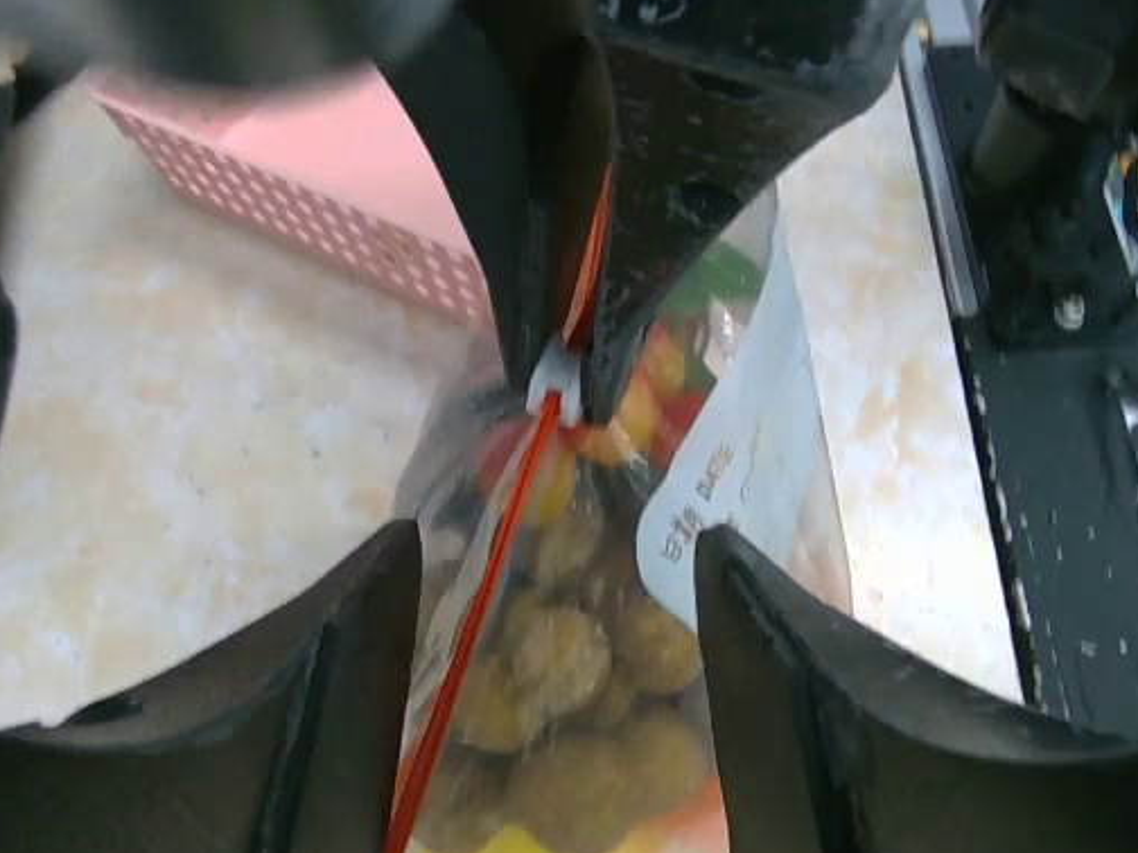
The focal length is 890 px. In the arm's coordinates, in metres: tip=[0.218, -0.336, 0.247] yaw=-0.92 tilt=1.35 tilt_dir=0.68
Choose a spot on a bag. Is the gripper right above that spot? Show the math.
Bag: pixel (572, 820)
Spot straight below the gripper: (582, 588)
Error right in the image: about -0.007 m
Error up in the image: about -0.042 m
Image right, in the arm's axes = (cos(yaw), sin(yaw)) = (cos(-0.92), sin(-0.92)) = (0.606, -0.796)
Image up, in the arm's axes = (-sin(yaw), cos(yaw)) = (0.796, 0.606)
Move = error right * image right + error up * image up = -0.007 * (0.606, -0.796) + (-0.042) * (0.796, 0.606) = (-0.038, -0.020) m
Target = tip + move = (0.218, -0.336) + (-0.038, -0.020) = (0.180, -0.356) m
Length of the move = sqrt((-0.038)^2 + (-0.020)^2) = 0.043 m
Lined up (within 0.02 m)? 0.043 >= 0.02, so no
